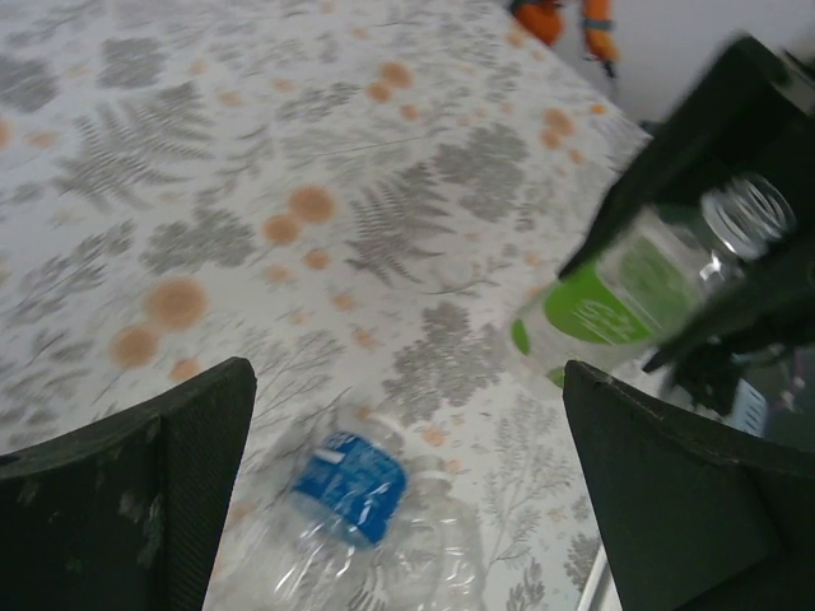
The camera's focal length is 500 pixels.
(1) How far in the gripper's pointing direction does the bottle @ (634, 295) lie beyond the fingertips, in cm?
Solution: 7.2 cm along the approach axis.
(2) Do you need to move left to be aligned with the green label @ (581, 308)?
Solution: no
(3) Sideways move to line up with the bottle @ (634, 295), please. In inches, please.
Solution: Approximately 4.2 in right.
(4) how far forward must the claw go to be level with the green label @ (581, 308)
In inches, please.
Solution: 3.1 in from the fingertips.
